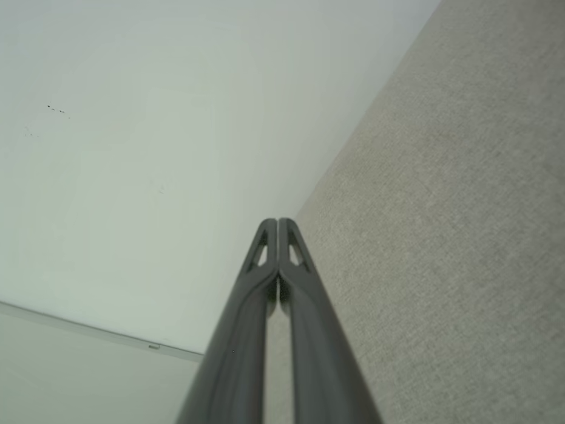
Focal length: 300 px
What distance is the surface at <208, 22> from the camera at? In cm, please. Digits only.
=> 51.4
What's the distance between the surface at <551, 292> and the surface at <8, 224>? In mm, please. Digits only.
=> 1070
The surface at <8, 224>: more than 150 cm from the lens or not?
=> no
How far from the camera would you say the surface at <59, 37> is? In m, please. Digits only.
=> 0.521
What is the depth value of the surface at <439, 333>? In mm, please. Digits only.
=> 177
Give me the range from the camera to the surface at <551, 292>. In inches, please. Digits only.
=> 5.4
